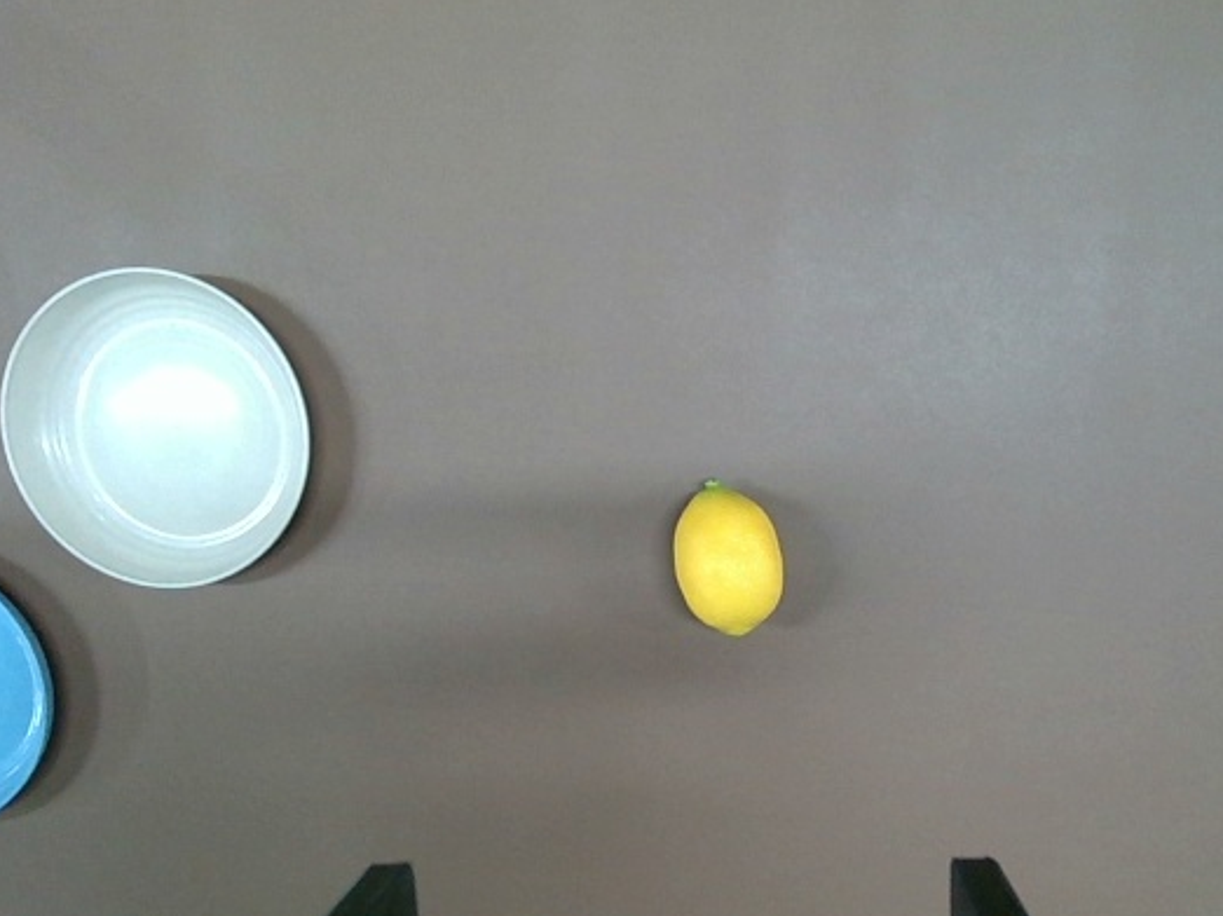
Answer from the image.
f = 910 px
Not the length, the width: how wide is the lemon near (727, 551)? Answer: 62 millimeters.
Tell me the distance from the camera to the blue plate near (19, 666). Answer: 585 millimeters.
